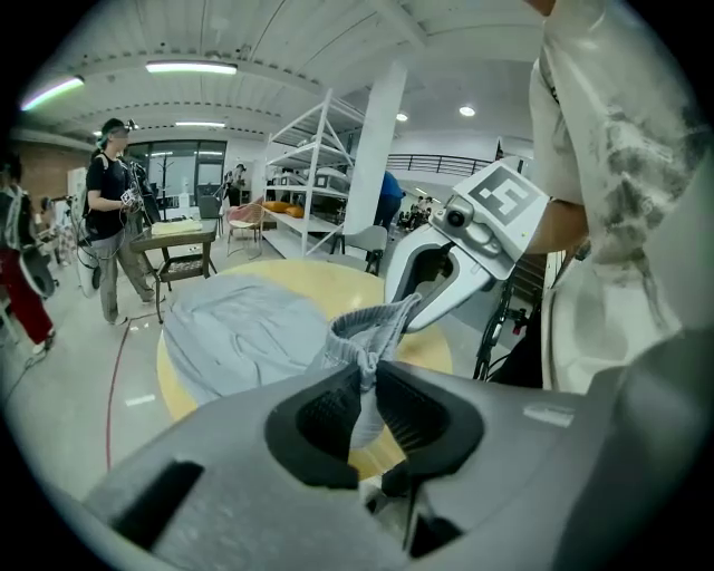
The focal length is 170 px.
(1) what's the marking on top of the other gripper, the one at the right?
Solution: a black and white square fiducial-style marker
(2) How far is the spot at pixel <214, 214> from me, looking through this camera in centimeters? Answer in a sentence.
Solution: The range from the camera to the spot at pixel <214, 214> is 243cm.
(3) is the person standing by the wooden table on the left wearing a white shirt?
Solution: No, their shirt is black or very dark.
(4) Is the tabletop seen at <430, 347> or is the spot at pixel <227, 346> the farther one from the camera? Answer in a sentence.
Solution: Between the spot at pixel <227, 346> and the tabletop seen at <430, 347>, the one that lies farther from the camera is the tabletop seen at <430, 347>.
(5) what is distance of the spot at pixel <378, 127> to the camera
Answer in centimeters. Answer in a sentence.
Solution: The spot at pixel <378, 127> appears at a camera distance of 134cm.
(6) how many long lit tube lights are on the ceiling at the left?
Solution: three
